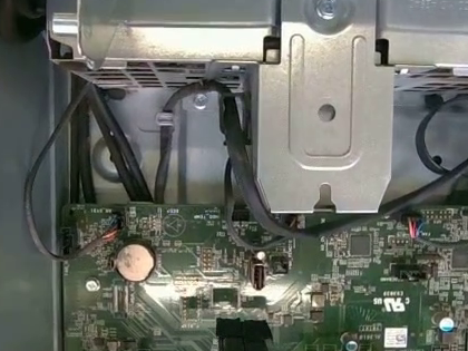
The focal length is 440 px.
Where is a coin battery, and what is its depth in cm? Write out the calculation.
Position in the image: (134, 260)
Opposite edges: (122, 247), (150, 276)
Size in the image = sqrt((150 - 122)^2 + (276 - 247)^2) = 40 px
Physical size: about 2.2 cm
Depth = focal length * physical size / size in the image = 440 * 2.2 / 40 = 24.2 cm
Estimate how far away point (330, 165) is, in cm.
15.8
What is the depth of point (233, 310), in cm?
24.6
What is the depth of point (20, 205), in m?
0.19
